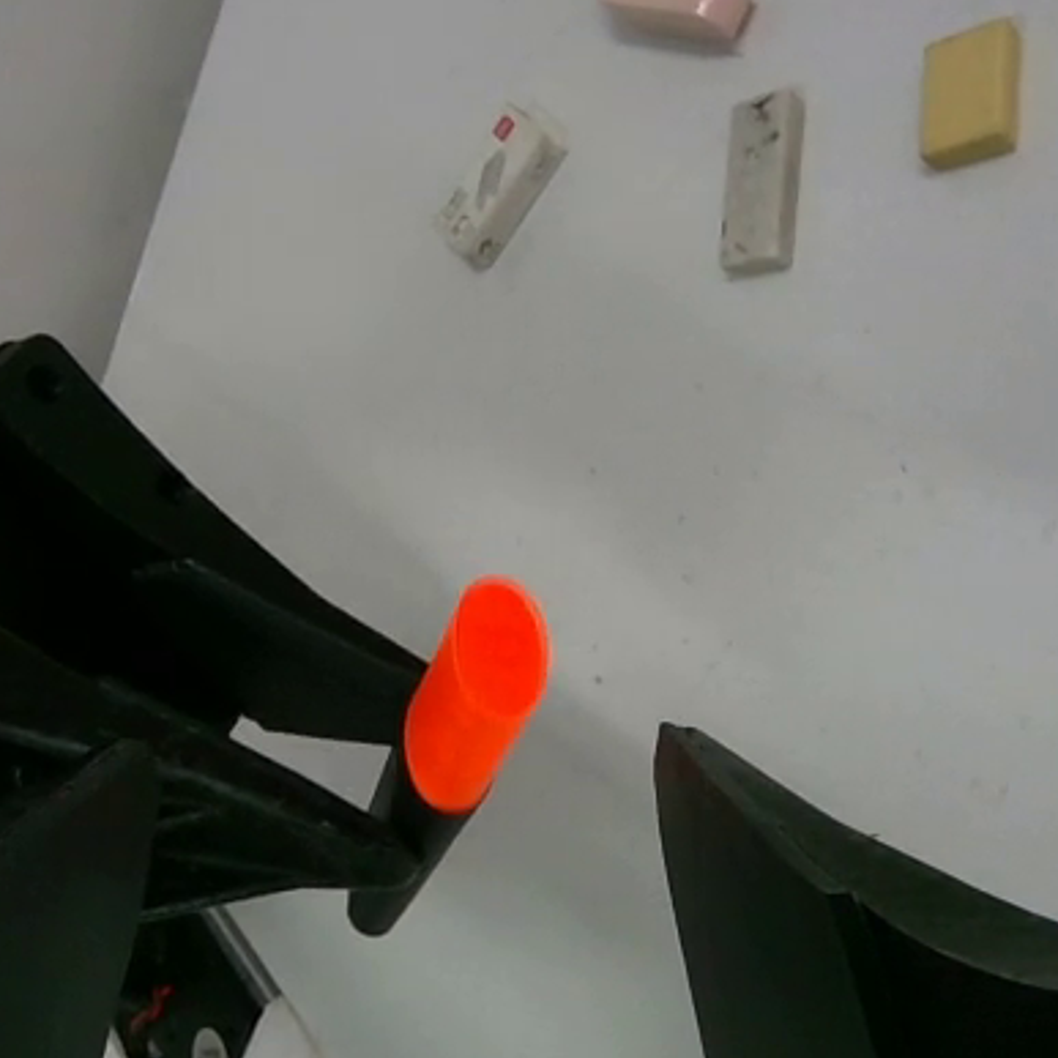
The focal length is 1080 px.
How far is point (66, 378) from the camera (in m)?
0.218
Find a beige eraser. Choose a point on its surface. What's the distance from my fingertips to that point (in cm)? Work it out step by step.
Where the fingertips would meet: at (404, 754), depth ≈ 14.9 cm
Beige eraser: at (969, 66), depth ≈ 28.7 cm
Forward = object depth - fingertip depth = 28.7 - 14.9 = 13.8 cm
Right of the fingertips ≈ 14.7 cm
Down from the fingertips ≈ -16.6 cm
Distance = √(forward² + right² + down²) = √(13.8² + 14.7² + (-16.6)²) = 26.1 cm
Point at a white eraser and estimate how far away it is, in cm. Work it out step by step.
Pixel: (520, 162)
Opposite edges: (455, 250), (545, 116)
Size in pixels = √((545 - 455)² + (250 - 116)²) = 161 px
Physical size ≈ 6.0 cm
Distance from the camera = focal length · physical size / size in pixels = 1080 · 6.0 / 161 = 40.2 cm
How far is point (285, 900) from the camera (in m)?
0.499
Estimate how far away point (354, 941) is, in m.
0.459
